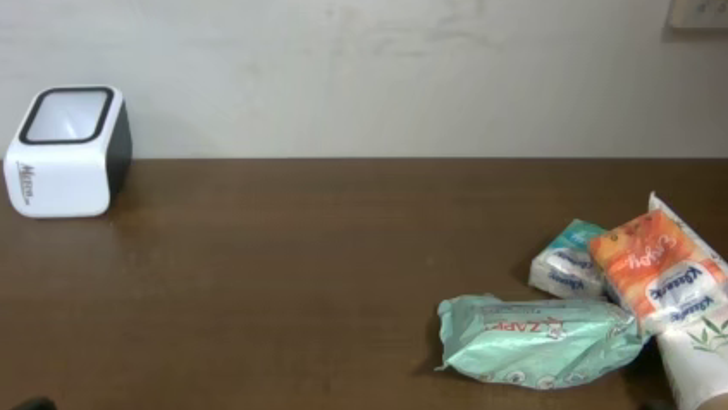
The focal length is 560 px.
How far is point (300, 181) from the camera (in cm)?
57.9
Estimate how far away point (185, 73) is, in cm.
58.8
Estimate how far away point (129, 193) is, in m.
0.556
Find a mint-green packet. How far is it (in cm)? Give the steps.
Position in the image: (539, 345)
Endpoints: (441, 338), (640, 348)
Apparent size = sqrt((640 - 441)^2 + (348 - 338)^2) = 199 px
True size: about 11.0 cm
Distance from the camera = focal length * true size / apparent size = 560 * 11.0 / 199 = 31.0 cm
